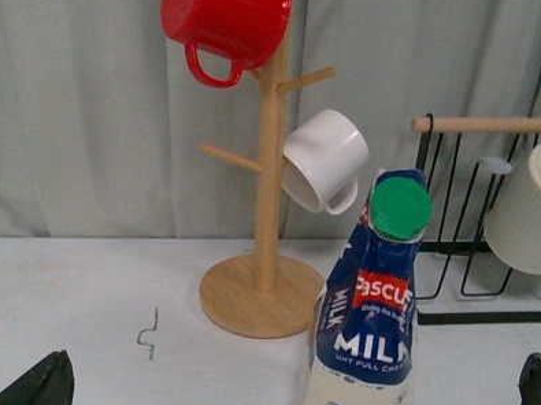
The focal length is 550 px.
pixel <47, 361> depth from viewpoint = 9cm
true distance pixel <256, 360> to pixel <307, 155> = 18cm
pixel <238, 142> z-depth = 55cm
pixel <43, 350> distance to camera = 45cm
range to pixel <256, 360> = 46cm
